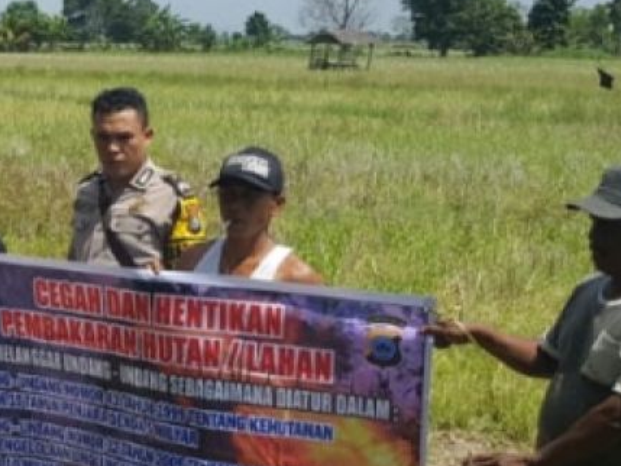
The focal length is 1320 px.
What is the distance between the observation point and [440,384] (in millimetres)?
7970

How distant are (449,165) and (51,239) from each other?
8.32m

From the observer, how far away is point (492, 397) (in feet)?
25.1

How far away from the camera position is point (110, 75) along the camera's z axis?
47316 mm

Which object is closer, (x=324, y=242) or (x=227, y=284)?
(x=227, y=284)

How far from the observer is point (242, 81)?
150ft

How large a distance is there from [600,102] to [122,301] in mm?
33805

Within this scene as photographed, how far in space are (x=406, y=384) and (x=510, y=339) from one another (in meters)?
0.36

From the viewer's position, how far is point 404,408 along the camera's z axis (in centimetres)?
396

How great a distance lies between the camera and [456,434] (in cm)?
740

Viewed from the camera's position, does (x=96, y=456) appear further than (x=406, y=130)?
No

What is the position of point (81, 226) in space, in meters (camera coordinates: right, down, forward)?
(-0.84, -0.02, 4.84)

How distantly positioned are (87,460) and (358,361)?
3.43 feet

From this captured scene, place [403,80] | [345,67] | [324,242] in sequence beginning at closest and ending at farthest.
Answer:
[324,242] → [403,80] → [345,67]

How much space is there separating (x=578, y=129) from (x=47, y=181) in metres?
15.3

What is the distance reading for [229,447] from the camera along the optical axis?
13.6 ft

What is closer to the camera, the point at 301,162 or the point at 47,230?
the point at 47,230

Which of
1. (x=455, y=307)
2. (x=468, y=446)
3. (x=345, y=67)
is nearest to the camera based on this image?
(x=468, y=446)

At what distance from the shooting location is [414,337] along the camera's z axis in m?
3.90

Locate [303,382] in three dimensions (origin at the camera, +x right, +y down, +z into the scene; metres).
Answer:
(-0.02, 0.45, 4.02)

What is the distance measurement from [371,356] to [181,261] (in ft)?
3.27

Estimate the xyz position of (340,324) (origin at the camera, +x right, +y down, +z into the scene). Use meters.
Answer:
(0.09, 0.27, 3.95)

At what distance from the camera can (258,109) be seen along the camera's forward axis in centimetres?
3068
